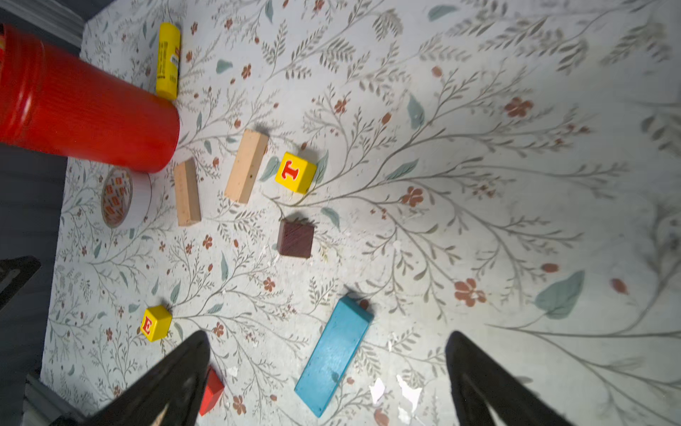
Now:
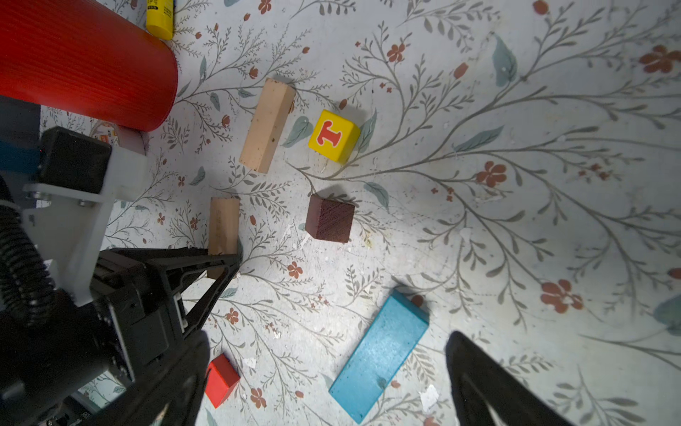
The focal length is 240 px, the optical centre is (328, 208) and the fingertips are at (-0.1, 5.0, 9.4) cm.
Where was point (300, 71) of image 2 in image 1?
[272, 122]
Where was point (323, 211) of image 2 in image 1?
[287, 232]
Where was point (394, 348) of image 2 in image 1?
[344, 345]
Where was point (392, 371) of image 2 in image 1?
[342, 366]
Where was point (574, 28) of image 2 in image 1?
[460, 86]
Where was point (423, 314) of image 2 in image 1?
[367, 315]
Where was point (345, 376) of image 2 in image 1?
[307, 374]
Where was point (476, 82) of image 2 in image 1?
[397, 127]
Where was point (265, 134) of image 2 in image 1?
[244, 171]
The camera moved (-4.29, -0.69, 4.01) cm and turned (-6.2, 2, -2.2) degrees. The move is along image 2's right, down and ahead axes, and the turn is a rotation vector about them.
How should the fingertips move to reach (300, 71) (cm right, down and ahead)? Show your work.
Match in image 1: (272, 122)
Lens distortion: small
Corrected for the turn = (272, 122) rotated by (6.2, -2, 2.2) degrees = (264, 88)
Parallax in x = 264 - 300 = -36 px
Pixels from centre = 264 - 328 = -64 px
Depth = (focal length * move right - pixels from centre * move ahead) / parallax = (240 * (-4.29) - (-64) * 4.01) / (-36) = (-1029.6 - (-256.64)) / (-36) = -772.96 / (-36) = 21.5 cm
Right of the camera ≈ -2.5 cm
Down from the camera ≈ -11.5 cm
Offset = (right, down, depth) - fingertips = (-2.5, -11.5, 21.5) - (-0.1, 5.0, 9.4) = (-2.4, -16.5, 12.1) cm
Between the fingers? no
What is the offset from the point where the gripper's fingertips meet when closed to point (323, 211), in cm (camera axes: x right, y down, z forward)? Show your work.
Match in image 1: (287, 232)
Lens distortion: small
Corrected for the turn = (287, 232) rotated by (6.2, -2, 2.2) degrees = (278, 204)
Parallax in x = 278 - 323 = -45 px
Pixels from centre = 278 - 328 = -50 px
Depth = (focal length * move right - pixels from centre * move ahead) / parallax = (240 * (-4.29) - (-50) * 4.01) / (-45) = (-1029.6 - (-200.5)) / (-45) = -829.1 / (-45) = 18.4 cm
Right of the camera = (x - centre x) * depth / focal length = (323 - 328) * 18.4 / 240 = -0.4 cm
Down from the camera = (y - centre y) * depth / focal length = (211 - 208) * 18.4 / 240 = 0.2 cm
Offset = (right, down, depth) - fingertips = (-0.4, 0.2, 18.4) - (-0.1, 5.0, 9.4) = (-0.3, -4.8, 9.0) cm
Between the fingers? no
